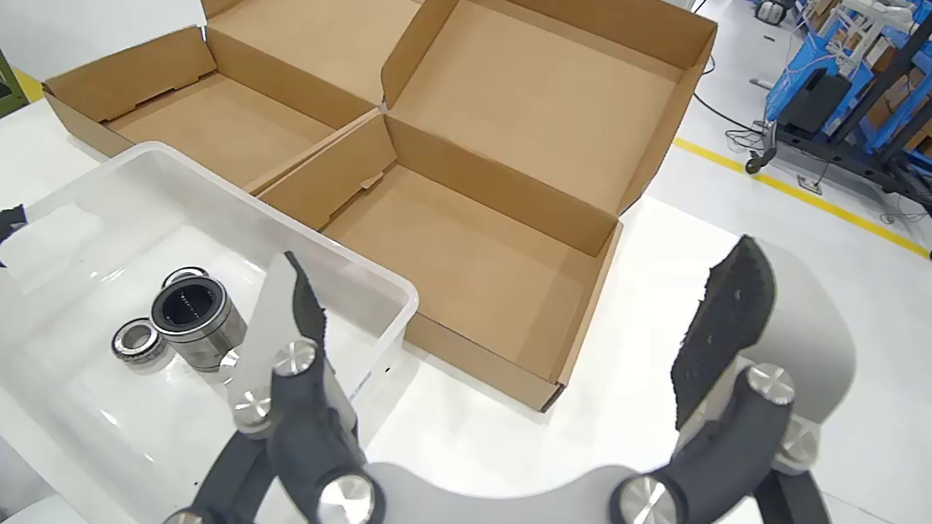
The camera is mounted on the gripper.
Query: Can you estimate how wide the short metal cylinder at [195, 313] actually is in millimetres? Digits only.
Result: 67
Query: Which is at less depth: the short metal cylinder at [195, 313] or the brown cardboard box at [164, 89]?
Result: short metal cylinder
